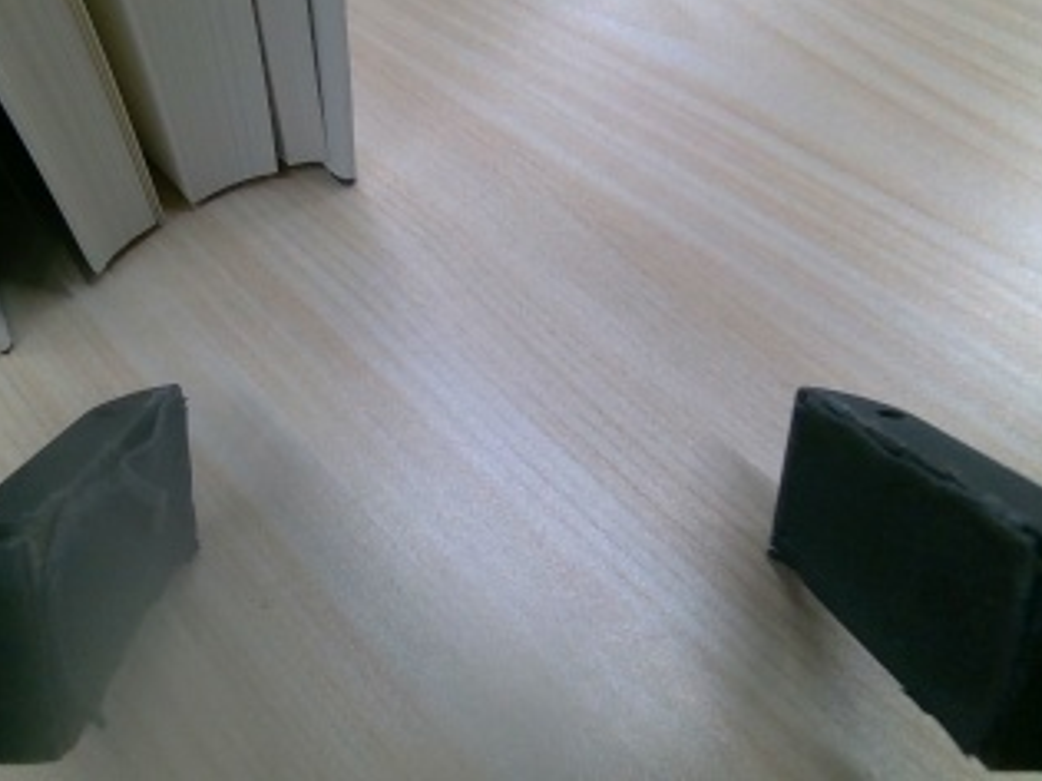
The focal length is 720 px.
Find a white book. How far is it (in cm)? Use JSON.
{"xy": [24, 24], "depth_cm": 8.9}
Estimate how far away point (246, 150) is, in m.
0.13
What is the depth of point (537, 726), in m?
0.09
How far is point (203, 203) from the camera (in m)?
0.13
